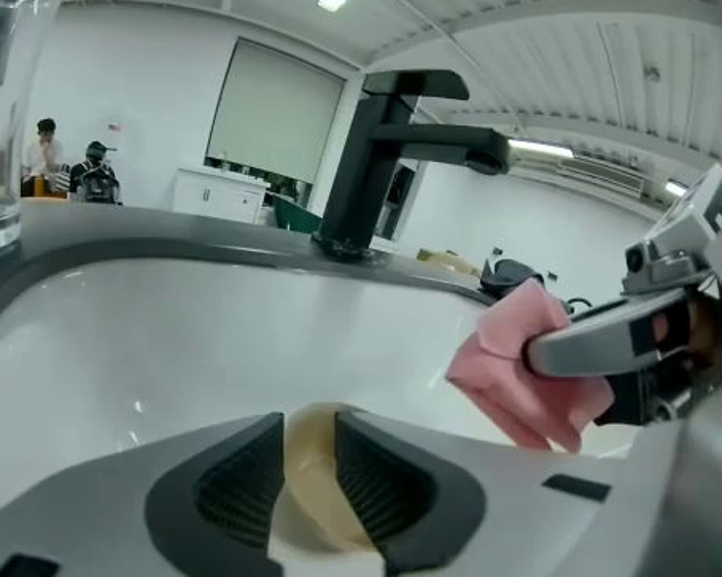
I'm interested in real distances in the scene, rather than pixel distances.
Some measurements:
<question>Distance between the spot at x=329, y=159 and the spot at x=234, y=102 please</question>
<answer>1.50 meters</answer>
<question>What's the distance between the spot at x=368, y=226 and the spot at x=112, y=147?</question>
<answer>3.13 meters</answer>
<question>Ranking the spot at x=368, y=226 and the spot at x=220, y=118 by distance from the camera, which comes out farther?</question>
<answer>the spot at x=220, y=118</answer>
<question>in the picture how much farther away the spot at x=112, y=147 is than the spot at x=382, y=286</question>
<answer>1.21 meters</answer>
<question>Now determine: the spot at x=329, y=159 or the spot at x=207, y=177, which is farther from the camera?</question>
<answer>the spot at x=329, y=159</answer>
<question>Please report the distance between the lens and the spot at x=234, y=102.</question>
<answer>2.31 meters</answer>
